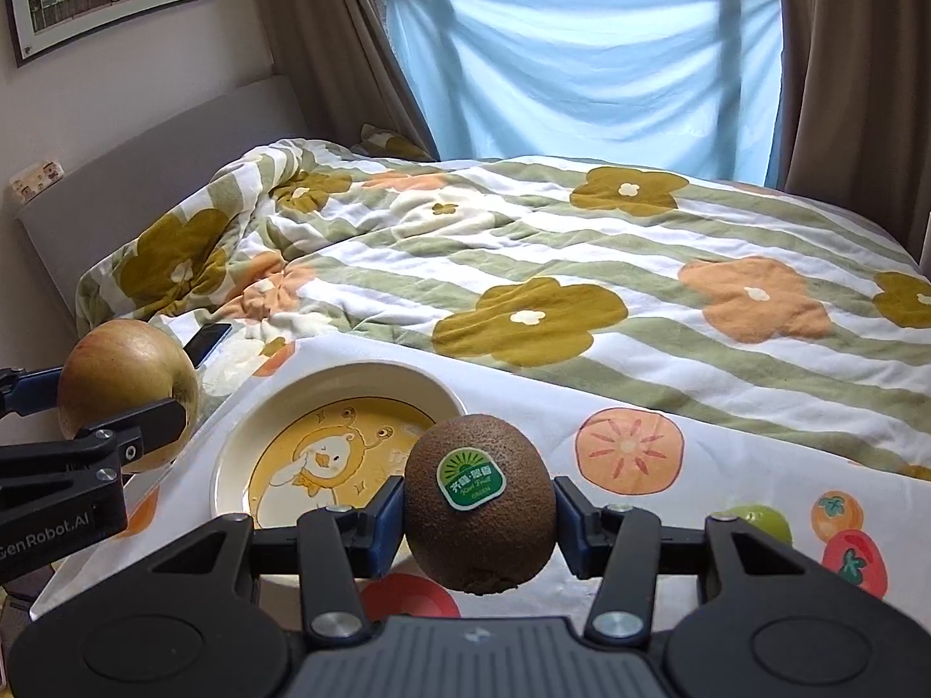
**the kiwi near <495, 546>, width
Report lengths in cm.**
About 4 cm, judging by the image.

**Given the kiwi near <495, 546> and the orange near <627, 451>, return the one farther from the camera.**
the orange

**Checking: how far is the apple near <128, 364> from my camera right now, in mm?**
155 mm or so.

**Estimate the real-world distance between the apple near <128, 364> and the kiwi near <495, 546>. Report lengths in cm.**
About 16 cm, straight-line.

